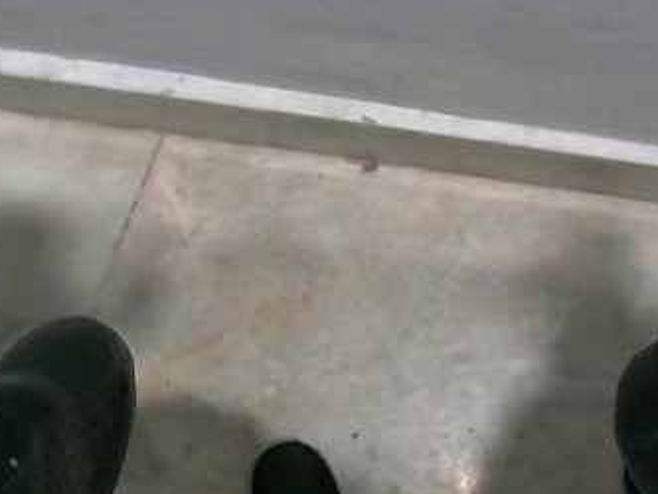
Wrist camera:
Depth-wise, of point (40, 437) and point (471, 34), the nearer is point (40, 437).
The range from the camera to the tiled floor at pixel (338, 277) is 64.7 centimeters.
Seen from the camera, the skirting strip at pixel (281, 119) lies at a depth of 59.1 centimeters.
